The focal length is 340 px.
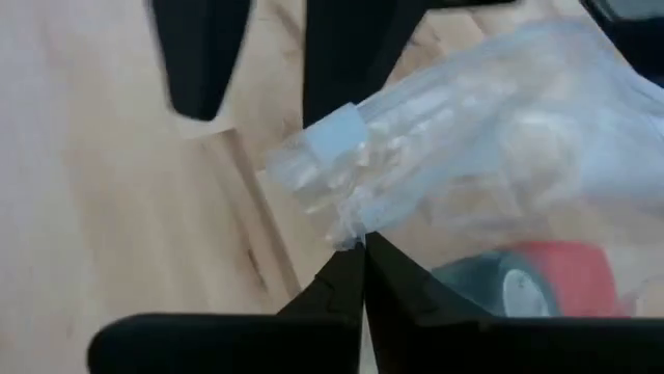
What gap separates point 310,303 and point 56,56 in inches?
9.29

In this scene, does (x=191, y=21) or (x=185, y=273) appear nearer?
(x=191, y=21)

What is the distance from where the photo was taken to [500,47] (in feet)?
0.935

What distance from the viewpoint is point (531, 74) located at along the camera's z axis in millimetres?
282

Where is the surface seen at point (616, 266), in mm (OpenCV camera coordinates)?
(198, 53, 233)

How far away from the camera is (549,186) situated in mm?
247

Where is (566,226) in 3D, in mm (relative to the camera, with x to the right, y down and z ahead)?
(167, 26, 239)

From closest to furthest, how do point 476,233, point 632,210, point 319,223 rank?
point 319,223, point 476,233, point 632,210

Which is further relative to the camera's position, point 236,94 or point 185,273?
point 236,94

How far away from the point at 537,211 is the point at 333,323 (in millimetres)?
251

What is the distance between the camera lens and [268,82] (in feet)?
0.739

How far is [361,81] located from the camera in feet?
0.353

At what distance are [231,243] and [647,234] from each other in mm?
298

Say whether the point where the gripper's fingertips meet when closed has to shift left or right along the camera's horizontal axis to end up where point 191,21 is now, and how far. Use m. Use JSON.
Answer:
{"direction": "left", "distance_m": 0.043}

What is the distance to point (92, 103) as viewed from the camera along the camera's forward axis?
19.4cm

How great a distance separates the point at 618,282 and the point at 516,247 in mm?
78

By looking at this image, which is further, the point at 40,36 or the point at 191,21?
the point at 40,36

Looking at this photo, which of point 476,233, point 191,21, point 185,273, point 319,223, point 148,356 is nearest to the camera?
point 148,356

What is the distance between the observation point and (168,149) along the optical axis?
194 mm

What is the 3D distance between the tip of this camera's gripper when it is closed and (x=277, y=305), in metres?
0.089

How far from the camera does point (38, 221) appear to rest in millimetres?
166

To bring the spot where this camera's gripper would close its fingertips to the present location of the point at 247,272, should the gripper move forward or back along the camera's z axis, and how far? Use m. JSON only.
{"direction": "forward", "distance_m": 0.070}

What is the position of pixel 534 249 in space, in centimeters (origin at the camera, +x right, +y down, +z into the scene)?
(13.5, 4.0, 22.5)

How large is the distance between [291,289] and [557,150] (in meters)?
0.228

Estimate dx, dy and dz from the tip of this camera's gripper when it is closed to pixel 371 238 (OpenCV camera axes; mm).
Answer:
(1, -5, -12)

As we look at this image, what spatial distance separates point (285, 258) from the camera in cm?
18.6

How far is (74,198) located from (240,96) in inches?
4.27
